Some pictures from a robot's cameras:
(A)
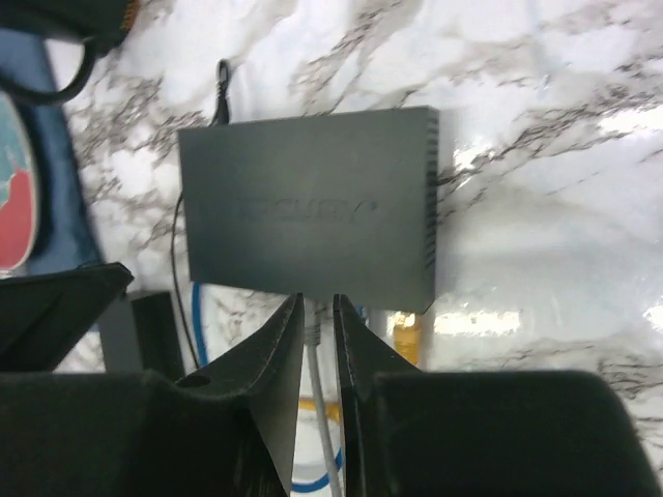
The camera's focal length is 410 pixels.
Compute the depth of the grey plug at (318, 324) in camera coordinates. 10.3 inches
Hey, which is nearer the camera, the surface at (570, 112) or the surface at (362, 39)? the surface at (570, 112)
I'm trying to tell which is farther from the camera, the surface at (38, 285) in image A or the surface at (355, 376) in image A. the surface at (38, 285) in image A
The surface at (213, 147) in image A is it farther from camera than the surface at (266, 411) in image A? yes
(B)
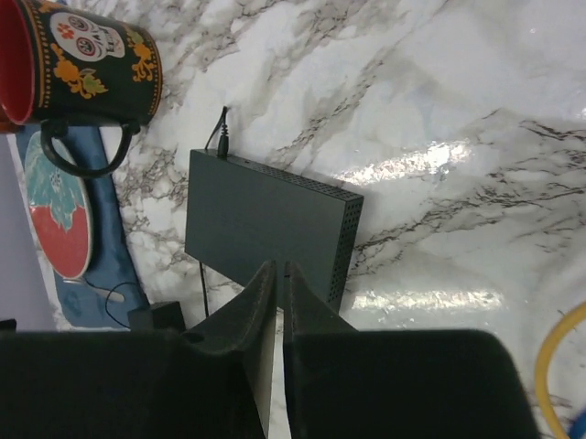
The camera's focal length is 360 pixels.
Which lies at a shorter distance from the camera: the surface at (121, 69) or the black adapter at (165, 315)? the surface at (121, 69)
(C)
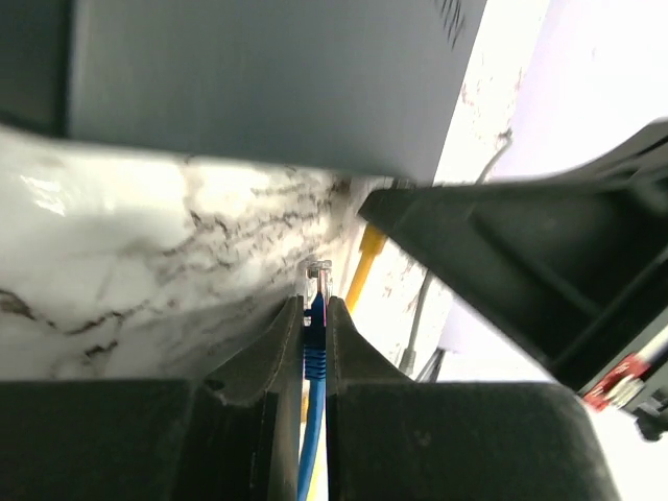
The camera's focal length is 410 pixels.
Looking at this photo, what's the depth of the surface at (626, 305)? 4.9 inches
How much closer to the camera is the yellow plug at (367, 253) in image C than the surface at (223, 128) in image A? 2.5 inches
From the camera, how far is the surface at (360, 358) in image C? 3.4 inches
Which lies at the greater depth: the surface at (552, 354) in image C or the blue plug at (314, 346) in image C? the surface at (552, 354) in image C
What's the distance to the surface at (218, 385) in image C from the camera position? 2.6 inches
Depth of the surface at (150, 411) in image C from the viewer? 1.2 inches
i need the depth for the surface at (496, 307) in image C 5.5 inches
